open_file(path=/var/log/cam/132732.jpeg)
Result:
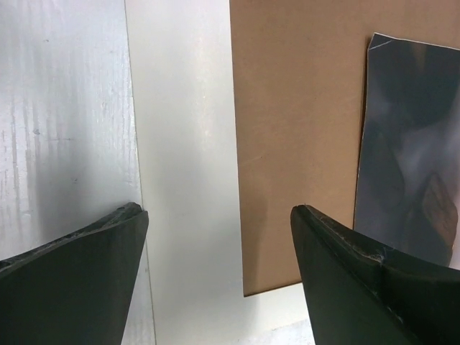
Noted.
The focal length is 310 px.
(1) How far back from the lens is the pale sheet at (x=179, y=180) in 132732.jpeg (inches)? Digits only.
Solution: 6.2
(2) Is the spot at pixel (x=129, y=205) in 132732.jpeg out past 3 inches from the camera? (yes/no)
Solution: Yes.
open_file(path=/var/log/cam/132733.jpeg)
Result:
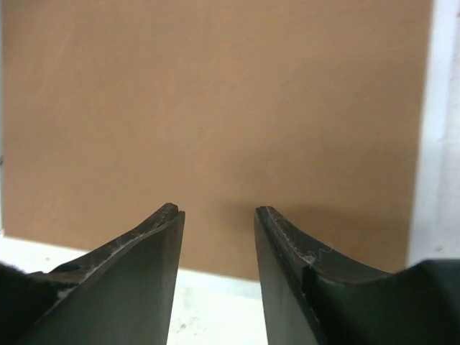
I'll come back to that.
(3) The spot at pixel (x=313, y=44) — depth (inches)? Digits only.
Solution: 7.3
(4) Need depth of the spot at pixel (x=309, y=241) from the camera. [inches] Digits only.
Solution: 3.8
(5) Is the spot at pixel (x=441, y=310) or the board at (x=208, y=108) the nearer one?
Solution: spot at pixel (x=441, y=310)
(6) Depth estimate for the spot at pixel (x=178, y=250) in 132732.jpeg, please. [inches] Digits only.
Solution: 6.4
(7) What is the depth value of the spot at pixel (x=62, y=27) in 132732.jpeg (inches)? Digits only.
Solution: 5.1
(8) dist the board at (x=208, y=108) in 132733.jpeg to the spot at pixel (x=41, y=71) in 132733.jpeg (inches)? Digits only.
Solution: 5.5
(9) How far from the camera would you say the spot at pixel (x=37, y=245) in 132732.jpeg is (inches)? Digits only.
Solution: 5.4
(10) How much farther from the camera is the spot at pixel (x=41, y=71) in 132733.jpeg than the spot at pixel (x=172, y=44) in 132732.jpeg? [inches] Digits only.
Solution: 3.4
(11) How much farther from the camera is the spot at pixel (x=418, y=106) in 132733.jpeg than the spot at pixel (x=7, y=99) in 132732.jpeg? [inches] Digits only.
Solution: 1.9
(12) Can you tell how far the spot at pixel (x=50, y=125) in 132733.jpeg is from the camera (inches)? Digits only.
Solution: 9.3
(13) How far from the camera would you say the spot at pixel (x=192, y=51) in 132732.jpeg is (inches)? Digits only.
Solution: 6.0
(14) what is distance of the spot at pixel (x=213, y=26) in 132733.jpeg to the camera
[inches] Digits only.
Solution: 7.8
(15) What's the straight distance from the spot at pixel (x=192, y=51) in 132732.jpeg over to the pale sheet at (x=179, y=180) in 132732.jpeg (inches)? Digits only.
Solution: 2.5
